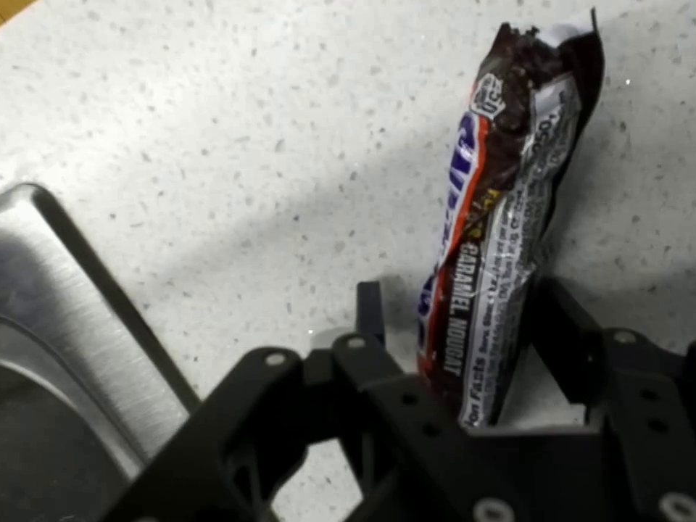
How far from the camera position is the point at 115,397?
197 millimetres

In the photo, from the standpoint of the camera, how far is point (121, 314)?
0.616ft

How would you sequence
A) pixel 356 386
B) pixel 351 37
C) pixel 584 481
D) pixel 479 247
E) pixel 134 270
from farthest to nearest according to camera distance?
pixel 134 270
pixel 351 37
pixel 479 247
pixel 356 386
pixel 584 481

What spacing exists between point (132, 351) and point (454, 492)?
0.148 meters

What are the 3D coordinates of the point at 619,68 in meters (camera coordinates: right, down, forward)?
(0.078, -0.055, 0.151)

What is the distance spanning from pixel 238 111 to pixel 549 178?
9.6 cm

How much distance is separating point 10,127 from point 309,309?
115 mm

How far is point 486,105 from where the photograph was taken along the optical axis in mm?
129

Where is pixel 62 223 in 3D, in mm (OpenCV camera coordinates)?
(-97, -13, 183)

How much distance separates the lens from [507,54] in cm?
12.8

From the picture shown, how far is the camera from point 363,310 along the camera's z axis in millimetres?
145

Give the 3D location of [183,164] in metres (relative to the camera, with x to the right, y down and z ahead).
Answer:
(-0.053, -0.031, 0.174)

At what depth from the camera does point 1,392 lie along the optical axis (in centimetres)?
20.3

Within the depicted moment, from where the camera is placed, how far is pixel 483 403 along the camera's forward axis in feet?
0.500

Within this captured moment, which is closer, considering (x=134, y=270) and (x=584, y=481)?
(x=584, y=481)

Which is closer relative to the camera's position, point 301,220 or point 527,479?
point 527,479

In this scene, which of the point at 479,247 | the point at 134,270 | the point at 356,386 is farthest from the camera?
the point at 134,270

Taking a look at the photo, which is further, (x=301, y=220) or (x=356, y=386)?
(x=301, y=220)

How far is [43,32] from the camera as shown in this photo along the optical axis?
0.168 m

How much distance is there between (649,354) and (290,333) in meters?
0.110

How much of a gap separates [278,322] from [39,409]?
101mm

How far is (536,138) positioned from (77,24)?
0.466ft

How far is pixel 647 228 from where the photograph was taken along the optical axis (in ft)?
0.531
